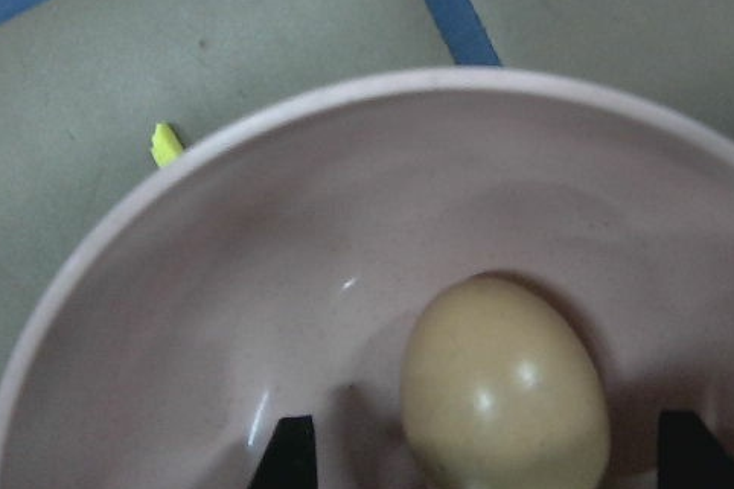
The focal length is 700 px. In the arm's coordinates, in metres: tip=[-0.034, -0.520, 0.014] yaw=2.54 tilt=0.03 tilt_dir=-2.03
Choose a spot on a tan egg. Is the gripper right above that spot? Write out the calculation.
Tan egg: at (504, 427)
Spot straight below the gripper: (483, 445)
Offset right in the picture ≈ 0.003 m
Offset up in the picture ≈ 0.011 m
Picture right, in the arm's axes = (cos(yaw), sin(yaw)) = (cos(2.54), sin(2.54)) = (-0.824, 0.566)
Picture up, in the arm's axes = (-sin(yaw), cos(yaw)) = (-0.566, -0.824)
Move = offset right × picture right + offset up × picture up = 0.003 × (-0.824, 0.566) + 0.011 × (-0.566, -0.824) = (-0.009, -0.007) m
Goal = tip + move = (-0.034, -0.520) + (-0.009, -0.007) = (-0.043, -0.527) m
Length of the move = √((-0.009)² + (-0.007)²) = 0.011 m
Lined up (within 0.02 m)? 0.011 < 0.02, so yes
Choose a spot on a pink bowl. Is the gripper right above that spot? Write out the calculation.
Pink bowl: at (396, 221)
Spot straight below the gripper: (483, 445)
Offset right in the picture ≈ -0.019 m
Offset up in the picture ≈ 0.051 m
Picture right, in the arm's axes = (cos(yaw), sin(yaw)) = (cos(2.54), sin(2.54)) = (-0.824, 0.566)
Picture up, in the arm's axes = (-sin(yaw), cos(yaw)) = (-0.566, -0.824)
Move = offset right × picture right + offset up × picture up = -0.019 × (-0.824, 0.566) + 0.051 × (-0.566, -0.824) = (-0.013, -0.053) m
Goal = tip + move = (-0.034, -0.520) + (-0.013, -0.053) = (-0.047, -0.573) m
Length of the move = √((-0.013)² + (-0.053)²) = 0.055 m
Lined up (within 0.02 m)? 0.055 ≥ 0.02, so no
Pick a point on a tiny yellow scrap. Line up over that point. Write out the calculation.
Tiny yellow scrap: at (163, 143)
Spot straight below the gripper: (483, 445)
Offset right in the picture ≈ -0.076 m
Offset up in the picture ≈ 0.069 m
Picture right, in the arm's axes = (cos(yaw), sin(yaw)) = (cos(2.54), sin(2.54)) = (-0.824, 0.566)
Picture up, in the arm's axes = (-sin(yaw), cos(yaw)) = (-0.566, -0.824)
Move = offset right × picture right + offset up × picture up = -0.076 × (-0.824, 0.566) + 0.069 × (-0.566, -0.824) = (0.024, -0.100) m
Goal = tip + move = (-0.034, -0.520) + (0.024, -0.100) = (-0.010, -0.620) m
Length of the move = √(0.024² + (-0.100)²) = 0.103 m
Lined up already (within 0.02 m)? 0.103 ≥ 0.02, so no
